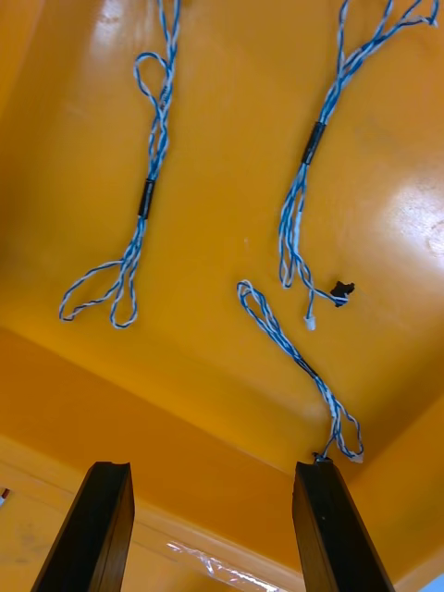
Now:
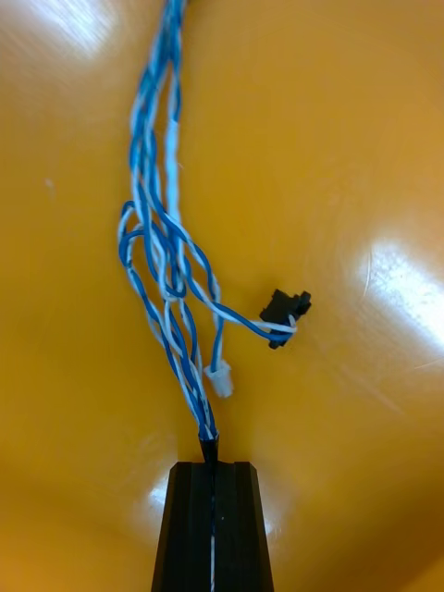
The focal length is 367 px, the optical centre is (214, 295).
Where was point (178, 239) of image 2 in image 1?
[298, 261]
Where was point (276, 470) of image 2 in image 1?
[345, 365]
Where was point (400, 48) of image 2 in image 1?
[396, 165]
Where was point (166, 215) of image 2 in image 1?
[292, 250]
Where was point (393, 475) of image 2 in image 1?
[406, 363]
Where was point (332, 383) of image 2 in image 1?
[372, 319]
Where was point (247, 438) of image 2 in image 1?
[331, 350]
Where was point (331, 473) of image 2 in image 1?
[374, 364]
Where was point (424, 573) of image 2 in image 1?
[424, 412]
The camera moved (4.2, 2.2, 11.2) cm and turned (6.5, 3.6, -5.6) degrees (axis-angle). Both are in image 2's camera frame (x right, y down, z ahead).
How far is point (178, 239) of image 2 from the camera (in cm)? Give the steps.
Match in image 1: (298, 261)
Lens distortion: small
With the camera's turn undone = (298, 261) rotated by (-6.5, -3.6, 5.6) degrees = (275, 310)
Shift in x = 275 - 178 = 97 px
Pixels from centre = 275 - 214 = 61 px
Depth = (focal length * move right - pixels from centre * move ahead) / shift = (367 * 4.2 - 61 * 11.2) / 97 = (1541.4 - 683.2) / 97 = 858.2 / 97 = 8.8 cm
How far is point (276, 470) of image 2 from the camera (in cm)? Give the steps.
Match in image 1: (345, 365)
Lens distortion: small
With the camera's turn undone = (345, 365) rotated by (-6.5, -3.6, 5.6) degrees = (314, 419)
Shift in y = 419 - 470 = -51 px
Pixels from centre = 419 - 295 = 124 px
Depth = (focal length * move down - pixels from centre * move ahead) / shift = (367 * 2.2 - 124 * 11.2) / (-51) = (807.4 - 1388.8) / (-51) = -581.4 / (-51) = 11.4 cm
